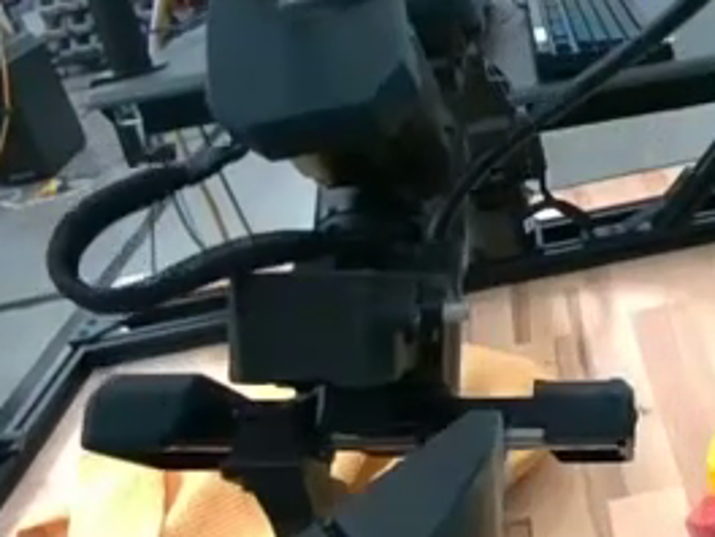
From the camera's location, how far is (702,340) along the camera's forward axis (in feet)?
2.43

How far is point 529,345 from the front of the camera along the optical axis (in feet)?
2.68

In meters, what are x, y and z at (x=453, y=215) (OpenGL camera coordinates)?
(0.034, 0.019, -0.309)

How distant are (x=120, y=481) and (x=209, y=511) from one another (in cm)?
8.5

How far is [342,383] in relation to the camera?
276mm

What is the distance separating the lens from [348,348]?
0.27 m

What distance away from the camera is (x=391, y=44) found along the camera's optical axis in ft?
0.86

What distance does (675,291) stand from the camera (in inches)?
33.04

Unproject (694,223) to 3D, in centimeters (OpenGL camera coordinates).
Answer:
(36.5, 5.0, -91.0)

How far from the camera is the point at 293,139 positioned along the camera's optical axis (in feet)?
0.88

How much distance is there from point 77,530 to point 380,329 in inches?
16.89

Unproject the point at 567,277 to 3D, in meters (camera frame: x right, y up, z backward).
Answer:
(0.224, -0.010, -0.923)

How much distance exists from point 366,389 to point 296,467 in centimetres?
4.8

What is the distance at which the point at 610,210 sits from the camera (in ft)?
3.15

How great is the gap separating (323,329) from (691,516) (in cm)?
36.1

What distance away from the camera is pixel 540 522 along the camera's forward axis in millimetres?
589
